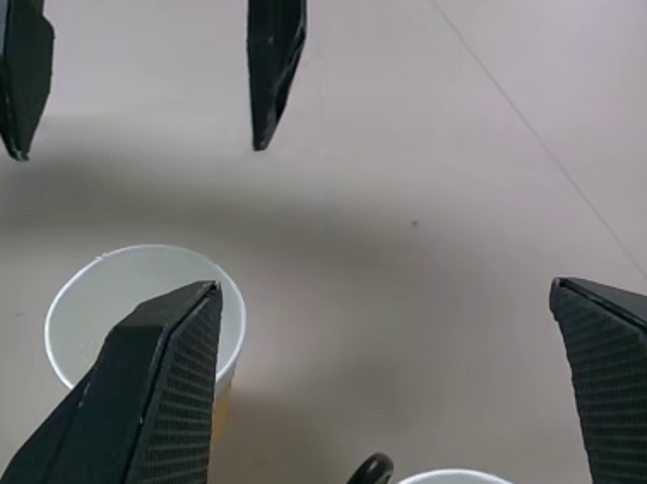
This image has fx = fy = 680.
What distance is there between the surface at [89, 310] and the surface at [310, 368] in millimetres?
116
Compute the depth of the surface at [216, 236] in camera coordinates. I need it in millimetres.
388
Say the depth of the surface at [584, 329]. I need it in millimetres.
96
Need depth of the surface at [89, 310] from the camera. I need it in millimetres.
274
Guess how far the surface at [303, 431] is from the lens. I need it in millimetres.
319
